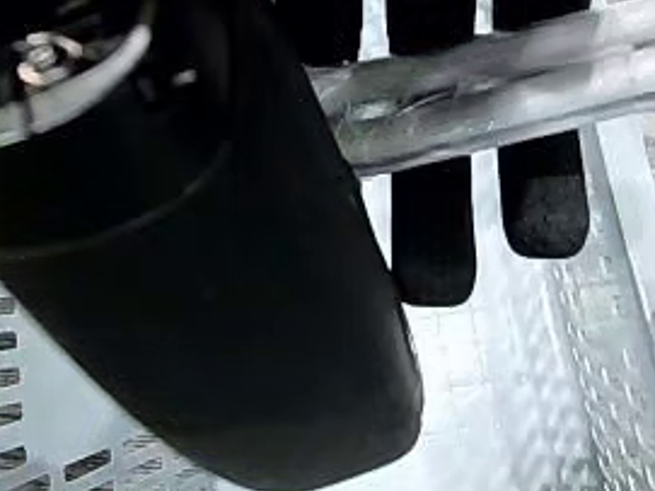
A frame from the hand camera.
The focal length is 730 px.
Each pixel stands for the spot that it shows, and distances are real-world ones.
Judging from the image, how far is the spot at 93,441 from the spot at 334,279?

29.4cm.

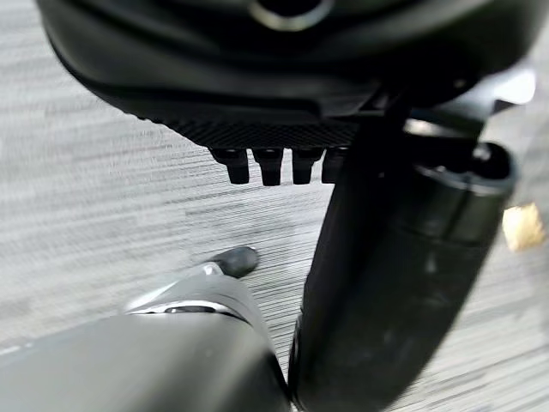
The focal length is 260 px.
Judging from the image, how far is the spot at 28,291 from the spot at 46,114?

38.7cm.

